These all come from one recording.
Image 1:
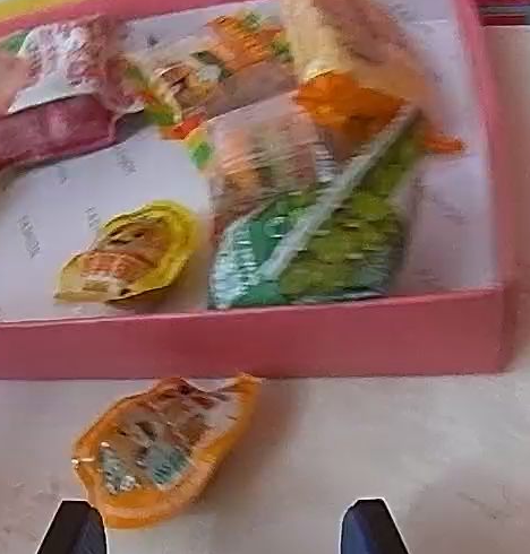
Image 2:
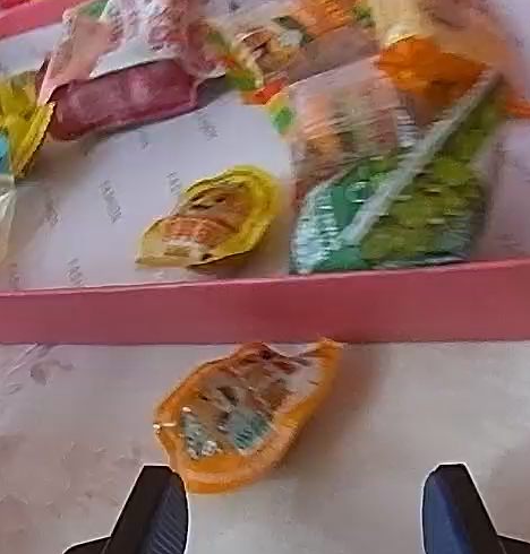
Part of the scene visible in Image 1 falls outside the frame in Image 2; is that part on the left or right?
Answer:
Right
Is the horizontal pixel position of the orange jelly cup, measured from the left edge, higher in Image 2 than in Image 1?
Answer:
Yes
